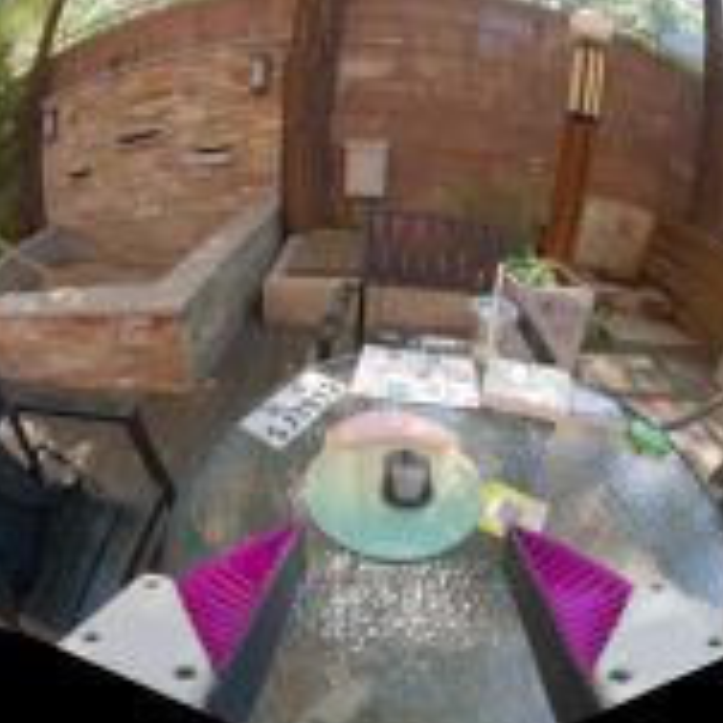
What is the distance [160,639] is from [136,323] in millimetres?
1854

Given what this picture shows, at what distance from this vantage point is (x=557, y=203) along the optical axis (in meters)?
2.11

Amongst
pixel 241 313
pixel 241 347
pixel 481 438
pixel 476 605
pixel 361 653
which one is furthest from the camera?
pixel 241 313

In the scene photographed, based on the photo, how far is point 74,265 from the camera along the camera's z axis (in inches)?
137.75

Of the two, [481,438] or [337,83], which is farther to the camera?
[337,83]

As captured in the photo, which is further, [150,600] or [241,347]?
[241,347]

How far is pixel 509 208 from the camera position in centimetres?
308.0

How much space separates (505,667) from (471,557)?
0.14m

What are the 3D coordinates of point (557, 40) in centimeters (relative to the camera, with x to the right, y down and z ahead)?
(154.4, -274.5, 241.3)

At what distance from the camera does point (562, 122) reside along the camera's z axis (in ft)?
9.30

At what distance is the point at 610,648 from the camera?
6.2cm

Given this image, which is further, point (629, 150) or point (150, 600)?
point (629, 150)

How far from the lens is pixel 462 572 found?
1.359 feet

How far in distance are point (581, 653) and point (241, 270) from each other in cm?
252.6

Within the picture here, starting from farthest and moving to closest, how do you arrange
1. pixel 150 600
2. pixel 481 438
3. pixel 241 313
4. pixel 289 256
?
pixel 289 256
pixel 241 313
pixel 481 438
pixel 150 600

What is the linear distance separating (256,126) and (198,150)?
52.9 cm

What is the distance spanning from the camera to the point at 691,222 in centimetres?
261.2

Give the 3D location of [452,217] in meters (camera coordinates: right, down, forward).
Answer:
(0.293, -0.480, 1.312)

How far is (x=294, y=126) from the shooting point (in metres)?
2.73

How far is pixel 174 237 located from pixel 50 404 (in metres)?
2.98

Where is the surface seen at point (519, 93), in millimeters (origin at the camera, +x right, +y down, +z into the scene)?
(1235, -2243, 2754)

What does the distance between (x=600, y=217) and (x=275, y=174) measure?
2.79m

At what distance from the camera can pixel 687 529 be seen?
0.43 m
